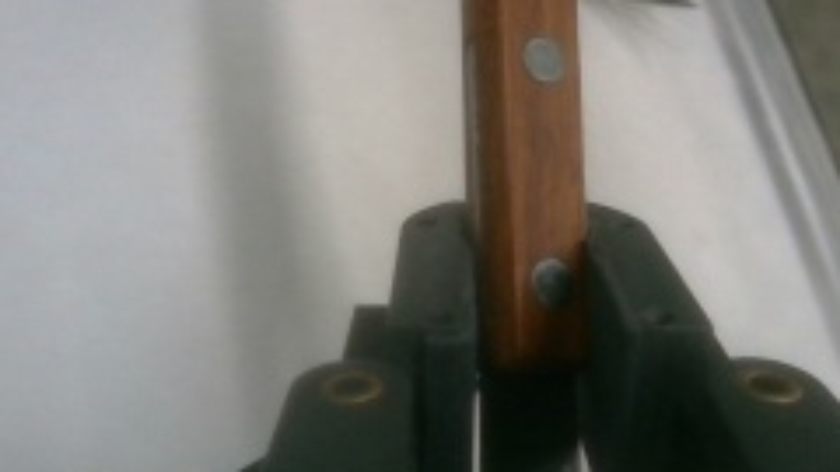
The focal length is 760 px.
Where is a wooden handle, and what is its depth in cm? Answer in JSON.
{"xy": [519, 47], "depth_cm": 8.5}
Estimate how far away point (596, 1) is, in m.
0.204
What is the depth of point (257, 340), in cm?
13.9
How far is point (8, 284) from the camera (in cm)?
12.6
